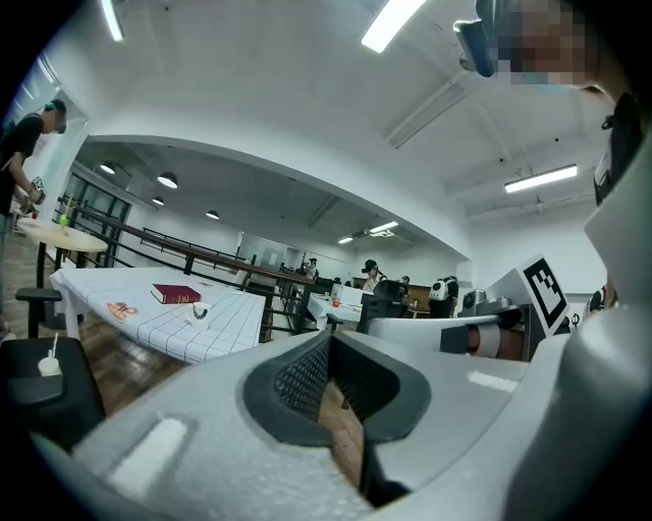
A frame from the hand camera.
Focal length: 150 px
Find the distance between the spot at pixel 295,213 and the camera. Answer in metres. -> about 5.546m
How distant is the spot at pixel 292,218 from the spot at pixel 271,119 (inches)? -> about 161.1in
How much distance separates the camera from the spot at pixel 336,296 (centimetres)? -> about 220.2cm
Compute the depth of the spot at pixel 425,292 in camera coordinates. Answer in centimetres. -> about 400.8cm
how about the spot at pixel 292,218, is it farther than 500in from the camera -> no
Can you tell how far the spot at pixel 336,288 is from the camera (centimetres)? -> about 229.6cm
